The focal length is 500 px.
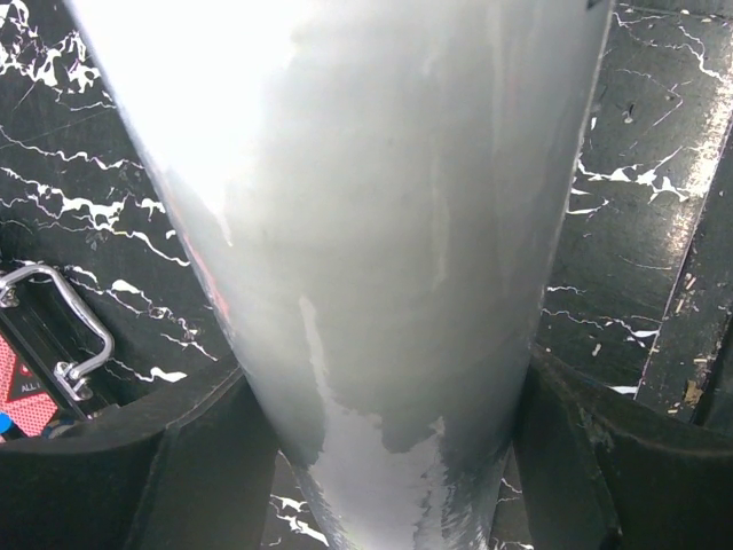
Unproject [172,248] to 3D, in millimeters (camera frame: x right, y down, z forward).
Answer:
(-141, -20, 373)

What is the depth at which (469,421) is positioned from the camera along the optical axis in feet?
0.311

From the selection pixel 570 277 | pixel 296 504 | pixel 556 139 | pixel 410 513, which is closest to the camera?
pixel 556 139

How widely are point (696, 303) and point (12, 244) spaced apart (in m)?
0.511

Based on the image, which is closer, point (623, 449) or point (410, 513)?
point (623, 449)

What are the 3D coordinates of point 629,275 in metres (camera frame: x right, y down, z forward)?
(0.142, 0.000, 0.258)

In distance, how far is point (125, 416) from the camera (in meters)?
0.084

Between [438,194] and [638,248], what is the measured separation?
0.237 m

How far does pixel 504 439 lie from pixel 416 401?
0.041 meters

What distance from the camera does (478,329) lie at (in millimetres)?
78

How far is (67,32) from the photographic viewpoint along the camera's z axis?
38.7 cm

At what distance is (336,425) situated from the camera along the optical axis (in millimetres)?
92

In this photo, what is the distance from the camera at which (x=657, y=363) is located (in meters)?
0.260

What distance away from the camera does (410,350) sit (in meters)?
0.077

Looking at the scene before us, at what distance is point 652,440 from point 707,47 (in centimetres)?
25.1

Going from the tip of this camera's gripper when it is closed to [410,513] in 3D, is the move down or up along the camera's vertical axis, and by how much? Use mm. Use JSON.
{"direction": "down", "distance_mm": 37}

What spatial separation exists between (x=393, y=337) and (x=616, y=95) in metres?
0.240

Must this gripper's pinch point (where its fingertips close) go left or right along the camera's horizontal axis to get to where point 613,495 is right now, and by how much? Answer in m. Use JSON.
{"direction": "right", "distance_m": 0.027}

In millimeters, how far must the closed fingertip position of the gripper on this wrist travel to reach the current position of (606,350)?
174

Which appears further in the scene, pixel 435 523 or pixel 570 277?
pixel 570 277

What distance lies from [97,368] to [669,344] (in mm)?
400

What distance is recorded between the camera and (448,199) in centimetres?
6.2

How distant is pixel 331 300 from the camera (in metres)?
0.071

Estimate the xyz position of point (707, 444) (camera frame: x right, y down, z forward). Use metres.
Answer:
(0.048, 0.024, 0.066)

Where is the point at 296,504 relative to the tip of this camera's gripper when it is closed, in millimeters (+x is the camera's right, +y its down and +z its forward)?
(-59, 147, 212)

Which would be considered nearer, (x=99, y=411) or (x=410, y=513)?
(x=410, y=513)

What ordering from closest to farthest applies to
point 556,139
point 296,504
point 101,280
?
point 556,139 < point 296,504 < point 101,280
